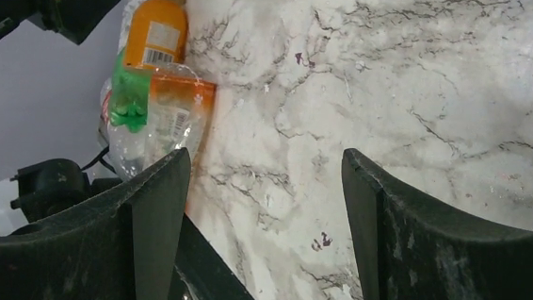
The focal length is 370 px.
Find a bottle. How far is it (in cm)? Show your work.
Pixel: (157, 36)
Opposite edges: (132, 21), (186, 29)
Span in the image = sqrt((186 - 132)**2 + (29 - 21)**2) = 55 px
Actual span ~ 6.2 cm
Depth = focal length * actual span / span in the image = 370 * 6.2 / 55 = 41.7 cm
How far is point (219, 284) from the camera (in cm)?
36.3
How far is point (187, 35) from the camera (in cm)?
45.0
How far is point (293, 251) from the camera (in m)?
0.281
